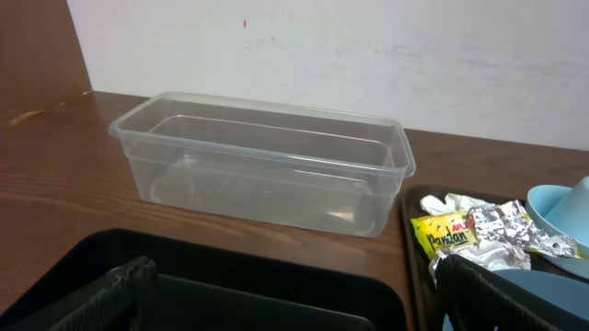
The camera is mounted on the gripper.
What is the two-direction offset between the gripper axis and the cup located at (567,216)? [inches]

Right 11.1 inches, down 4.4 inches.

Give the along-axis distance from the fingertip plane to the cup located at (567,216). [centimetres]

18.4 centimetres.

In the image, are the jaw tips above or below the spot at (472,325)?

Above.

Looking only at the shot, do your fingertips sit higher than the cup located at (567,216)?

No.

